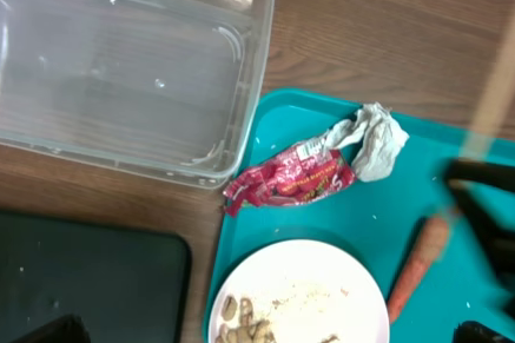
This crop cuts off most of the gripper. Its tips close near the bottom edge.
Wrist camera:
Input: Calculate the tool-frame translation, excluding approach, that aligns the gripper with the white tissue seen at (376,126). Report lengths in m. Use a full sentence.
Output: The in-plane displacement from the gripper axis to the white tissue seen at (376,126) amounts to 0.102 m to the right and 0.026 m down.
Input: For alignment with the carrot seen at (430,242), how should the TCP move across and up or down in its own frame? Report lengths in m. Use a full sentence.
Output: To center the carrot seen at (430,242) on the tool axis, the gripper moves 0.169 m to the right and 0.145 m down.
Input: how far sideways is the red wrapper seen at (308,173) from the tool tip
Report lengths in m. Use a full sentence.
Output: Relative to the jaws, the side-to-side position of the red wrapper seen at (308,173) is 0.038 m to the right.
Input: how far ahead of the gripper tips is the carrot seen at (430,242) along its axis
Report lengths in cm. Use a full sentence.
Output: For the fingertips to be even with the carrot seen at (430,242), the arm must advance 27.3 cm.
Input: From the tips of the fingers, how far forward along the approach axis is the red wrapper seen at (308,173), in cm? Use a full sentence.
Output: Ignoring sideways offset, the red wrapper seen at (308,173) is ahead of the fingertips along the tool axis by 29.8 cm.
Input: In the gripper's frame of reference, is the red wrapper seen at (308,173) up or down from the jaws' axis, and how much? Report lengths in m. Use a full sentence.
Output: The up/down offset of the red wrapper seen at (308,173) from the tool axis, in the gripper's own frame, is 0.078 m down.
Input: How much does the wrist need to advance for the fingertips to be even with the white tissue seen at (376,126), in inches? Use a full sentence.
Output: In the pointing direction, the distance still to close between the jaws and the white tissue seen at (376,126) is 11.5 in.
